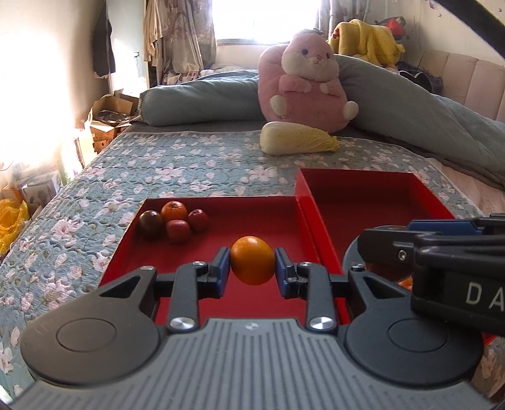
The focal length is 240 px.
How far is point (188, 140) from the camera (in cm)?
65.0
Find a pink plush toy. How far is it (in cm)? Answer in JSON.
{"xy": [303, 81], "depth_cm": 63.9}
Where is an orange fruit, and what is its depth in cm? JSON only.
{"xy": [252, 260], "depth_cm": 13.6}
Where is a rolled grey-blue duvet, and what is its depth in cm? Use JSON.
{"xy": [202, 100], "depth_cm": 74.8}
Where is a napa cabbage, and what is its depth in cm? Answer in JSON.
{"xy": [297, 138], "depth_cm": 54.8}
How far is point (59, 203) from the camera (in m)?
0.369
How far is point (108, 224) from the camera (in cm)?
33.5
